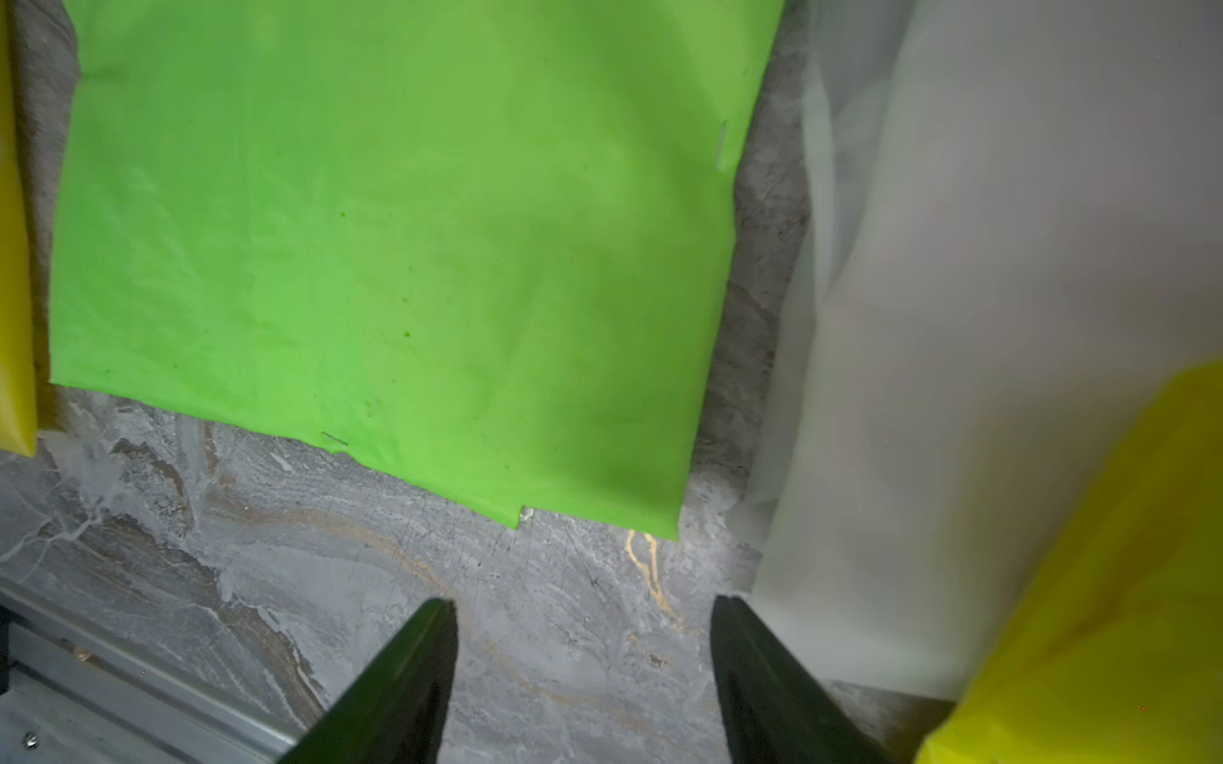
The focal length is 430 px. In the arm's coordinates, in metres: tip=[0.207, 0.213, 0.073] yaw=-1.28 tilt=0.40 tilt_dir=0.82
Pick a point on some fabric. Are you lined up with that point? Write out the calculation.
Fabric: at (397, 224)
Where the gripper would land: (627, 526)
Error right in the image ≈ -0.069 m
Error up in the image ≈ 0.090 m
Image right, in the arm's axes = (cos(yaw), sin(yaw)) = (cos(-1.28), sin(-1.28)) = (0.287, -0.958)
Image up, in the arm's axes = (-sin(yaw), cos(yaw)) = (0.958, 0.287)
Move = error right × image right + error up × image up = -0.069 × (0.287, -0.958) + 0.090 × (0.958, 0.287) = (0.066, 0.092) m
Goal = tip + move = (0.207, 0.213) + (0.066, 0.092) = (0.273, 0.305) m
Distance to move = √(0.066² + 0.092²) = 0.113 m
Lined up (within 0.02 m)? 0.113 ≥ 0.02, so no
